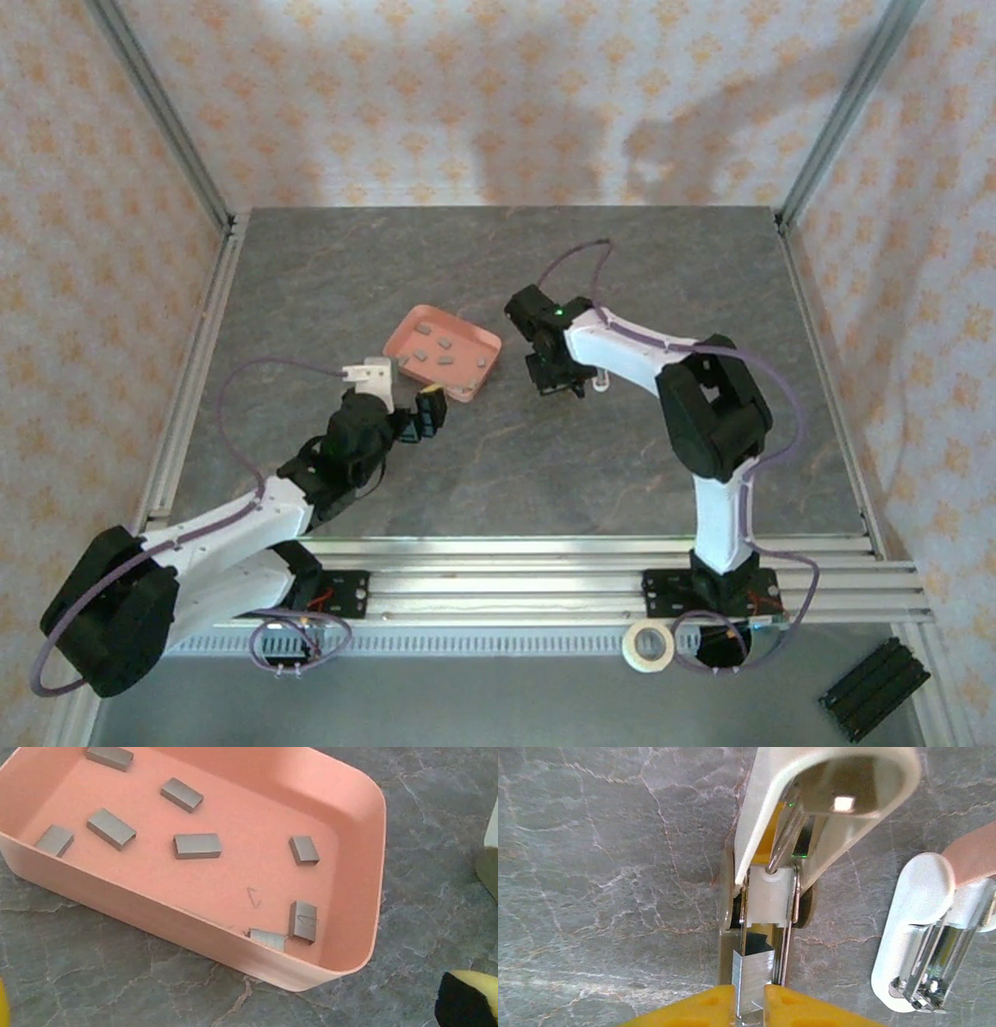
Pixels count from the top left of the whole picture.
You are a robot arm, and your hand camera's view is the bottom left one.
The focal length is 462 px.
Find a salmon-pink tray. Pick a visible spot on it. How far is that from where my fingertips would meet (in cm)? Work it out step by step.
Where the fingertips would meet: pixel (220, 997), depth ≈ 9.4 cm
Salmon-pink tray: pixel (140, 896), depth ≈ 18.4 cm
Forward = object depth − fingertip depth = 18.4 − 9.4 = 9.0 cm
Right of the fingertips ≈ -3.1 cm
Down from the fingertips ≈ -0.7 cm
Distance = √(forward² + right² + down²) = √(9.0² + (-3.1)² + (-0.7)²) = 9.5 cm
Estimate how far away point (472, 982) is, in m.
0.081
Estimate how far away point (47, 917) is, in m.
0.213
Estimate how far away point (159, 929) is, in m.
0.208
